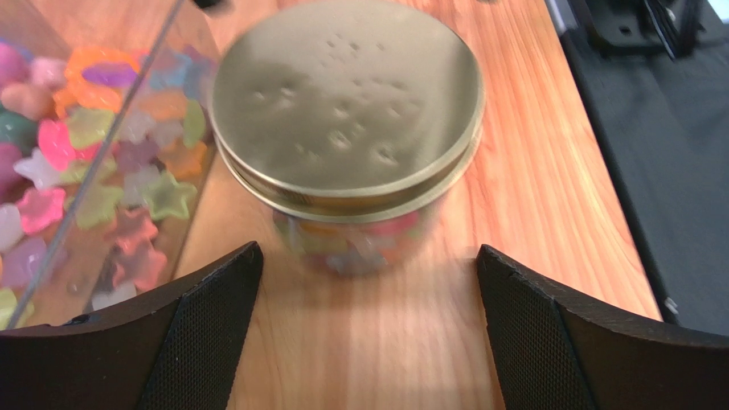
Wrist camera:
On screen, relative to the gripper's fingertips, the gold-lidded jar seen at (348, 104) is higher.
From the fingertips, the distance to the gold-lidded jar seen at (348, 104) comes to 6.5 cm.
